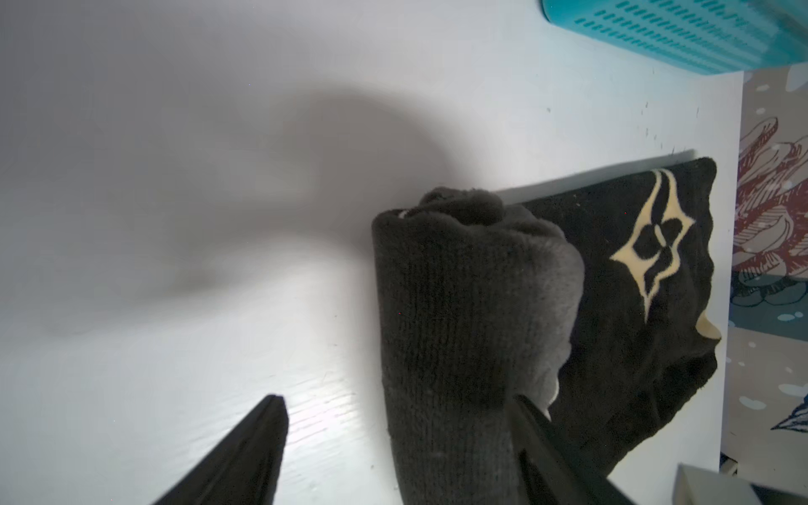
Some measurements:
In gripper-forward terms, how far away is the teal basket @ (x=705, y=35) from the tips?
About 20 centimeters, forward only.
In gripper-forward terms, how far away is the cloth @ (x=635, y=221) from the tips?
About 18 centimeters, forward only.
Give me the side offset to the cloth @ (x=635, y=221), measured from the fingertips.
Close to 21 centimeters to the right.
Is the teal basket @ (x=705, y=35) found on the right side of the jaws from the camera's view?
yes
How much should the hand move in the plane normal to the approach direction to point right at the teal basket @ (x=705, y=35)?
Go 24 centimeters to the right and 13 centimeters up.
